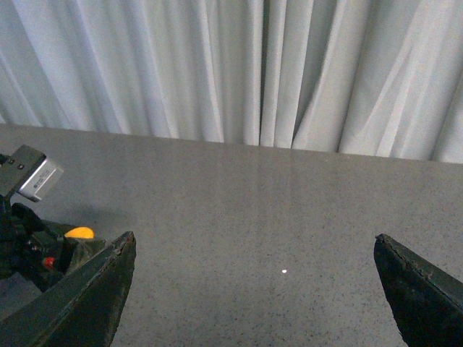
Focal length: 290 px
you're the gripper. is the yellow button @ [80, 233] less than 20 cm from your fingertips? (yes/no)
no
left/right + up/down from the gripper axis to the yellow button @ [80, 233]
left 18.1 cm and down 15.0 cm
